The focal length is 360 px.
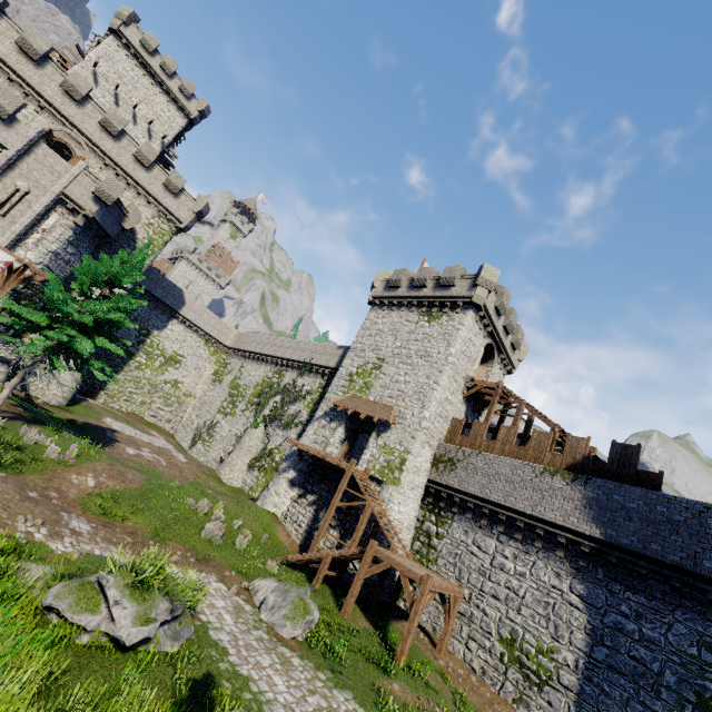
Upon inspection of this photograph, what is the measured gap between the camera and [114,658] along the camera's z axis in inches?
295

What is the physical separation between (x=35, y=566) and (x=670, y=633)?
19929 millimetres

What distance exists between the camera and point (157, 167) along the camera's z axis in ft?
109

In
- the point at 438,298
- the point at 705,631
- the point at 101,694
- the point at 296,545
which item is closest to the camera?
the point at 101,694

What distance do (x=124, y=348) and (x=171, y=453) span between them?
50.1 ft

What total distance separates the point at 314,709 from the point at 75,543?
8.43m

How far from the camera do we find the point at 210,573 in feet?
45.6

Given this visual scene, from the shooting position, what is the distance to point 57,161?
26.0m

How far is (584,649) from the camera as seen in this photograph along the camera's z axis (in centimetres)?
1398

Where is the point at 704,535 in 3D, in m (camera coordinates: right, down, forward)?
(12.73, 6.56, 12.99)

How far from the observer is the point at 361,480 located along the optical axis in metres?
23.0

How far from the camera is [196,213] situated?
118ft

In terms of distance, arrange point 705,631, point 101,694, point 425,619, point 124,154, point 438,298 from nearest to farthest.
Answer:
point 101,694 → point 705,631 → point 425,619 → point 438,298 → point 124,154

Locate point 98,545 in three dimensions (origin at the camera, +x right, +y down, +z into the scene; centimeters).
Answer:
(-836, 616, 1156)

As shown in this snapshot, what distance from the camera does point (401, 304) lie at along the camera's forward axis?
30.5 m

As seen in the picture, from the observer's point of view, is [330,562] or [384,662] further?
[330,562]

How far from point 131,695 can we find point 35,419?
1995cm

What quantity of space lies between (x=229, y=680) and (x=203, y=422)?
37742mm

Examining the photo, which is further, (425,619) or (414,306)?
(414,306)

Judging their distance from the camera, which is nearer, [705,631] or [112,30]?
[705,631]

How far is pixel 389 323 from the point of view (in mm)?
29953

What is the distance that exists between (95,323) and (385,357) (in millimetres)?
18742

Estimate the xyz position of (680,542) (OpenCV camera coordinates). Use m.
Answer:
(12.16, 6.98, 13.34)
